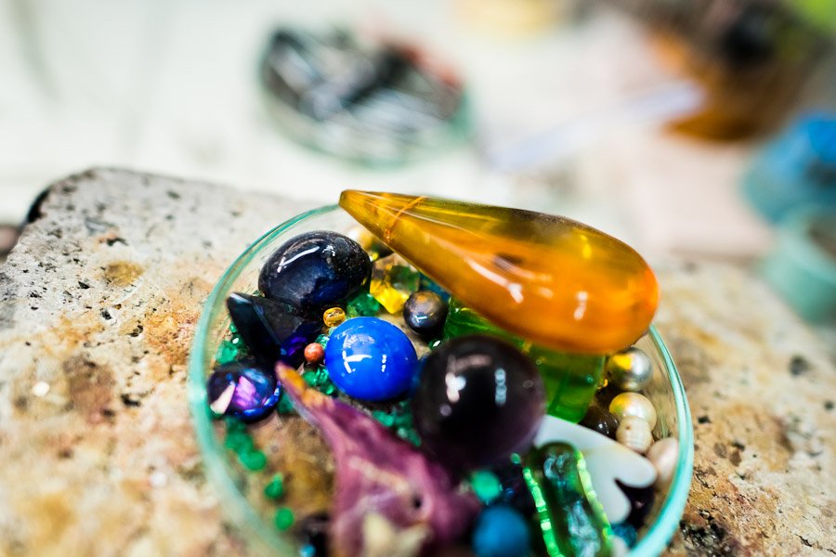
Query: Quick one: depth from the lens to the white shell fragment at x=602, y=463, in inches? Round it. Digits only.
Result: 5
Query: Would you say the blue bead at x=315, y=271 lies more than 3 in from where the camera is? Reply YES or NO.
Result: YES
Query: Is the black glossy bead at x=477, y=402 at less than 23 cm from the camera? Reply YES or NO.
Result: YES
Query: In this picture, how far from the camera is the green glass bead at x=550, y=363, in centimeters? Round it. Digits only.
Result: 13
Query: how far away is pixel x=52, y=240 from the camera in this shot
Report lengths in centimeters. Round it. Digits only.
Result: 15
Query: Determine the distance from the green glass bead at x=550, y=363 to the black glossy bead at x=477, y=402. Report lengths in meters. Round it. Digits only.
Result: 0.02
